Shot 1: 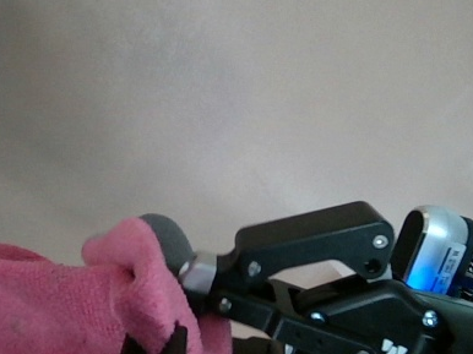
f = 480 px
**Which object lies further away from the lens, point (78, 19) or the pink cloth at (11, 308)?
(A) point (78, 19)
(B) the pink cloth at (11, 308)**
(A)

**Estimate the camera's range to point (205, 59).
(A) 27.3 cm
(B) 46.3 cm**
(B)

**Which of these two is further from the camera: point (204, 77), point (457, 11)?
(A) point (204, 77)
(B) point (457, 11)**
(B)

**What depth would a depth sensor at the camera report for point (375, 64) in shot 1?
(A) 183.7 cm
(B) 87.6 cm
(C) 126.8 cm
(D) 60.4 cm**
(D)

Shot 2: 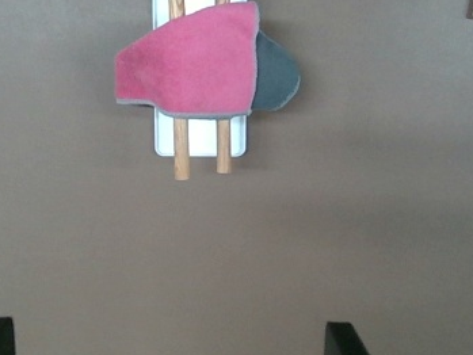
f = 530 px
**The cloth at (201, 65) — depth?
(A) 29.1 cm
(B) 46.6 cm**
(B)

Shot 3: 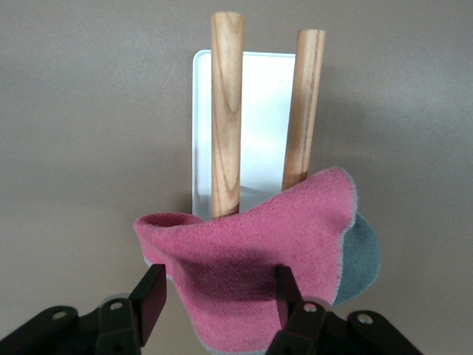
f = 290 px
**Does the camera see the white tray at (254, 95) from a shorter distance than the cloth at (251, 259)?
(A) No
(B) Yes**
(A)

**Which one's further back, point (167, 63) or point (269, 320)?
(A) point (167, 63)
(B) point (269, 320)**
(A)

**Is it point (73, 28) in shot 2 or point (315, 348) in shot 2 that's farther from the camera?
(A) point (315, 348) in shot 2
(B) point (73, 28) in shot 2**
(A)

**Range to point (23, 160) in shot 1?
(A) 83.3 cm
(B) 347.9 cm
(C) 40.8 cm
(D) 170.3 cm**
(C)

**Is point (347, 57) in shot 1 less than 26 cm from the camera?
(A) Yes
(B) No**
(B)

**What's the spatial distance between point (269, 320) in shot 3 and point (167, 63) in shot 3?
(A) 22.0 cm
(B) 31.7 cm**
(A)

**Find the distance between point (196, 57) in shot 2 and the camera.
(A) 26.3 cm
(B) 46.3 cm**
(B)

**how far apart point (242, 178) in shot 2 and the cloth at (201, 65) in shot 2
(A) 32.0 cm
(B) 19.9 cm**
(B)

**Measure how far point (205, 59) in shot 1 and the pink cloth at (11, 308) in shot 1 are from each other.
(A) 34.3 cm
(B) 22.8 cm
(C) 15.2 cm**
(A)

